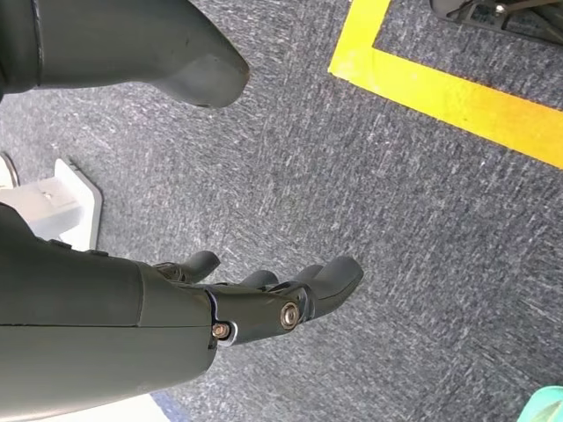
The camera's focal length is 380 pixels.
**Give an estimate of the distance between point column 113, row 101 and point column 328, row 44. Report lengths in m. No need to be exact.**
Looks like 0.62 meters.

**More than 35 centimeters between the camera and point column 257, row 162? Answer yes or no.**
Yes

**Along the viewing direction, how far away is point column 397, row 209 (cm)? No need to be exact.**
Somewhere near 62 centimeters.

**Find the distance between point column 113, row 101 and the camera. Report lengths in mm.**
Maybe 967 millimeters.

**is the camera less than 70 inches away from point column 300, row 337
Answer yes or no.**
Yes

